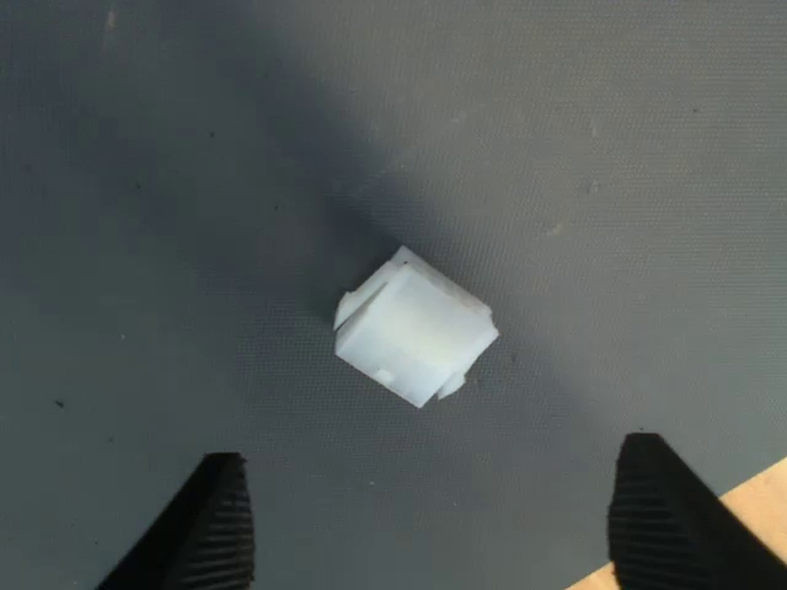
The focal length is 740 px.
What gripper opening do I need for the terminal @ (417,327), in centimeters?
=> 2.8
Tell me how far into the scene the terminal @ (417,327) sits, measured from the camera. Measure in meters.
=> 0.146
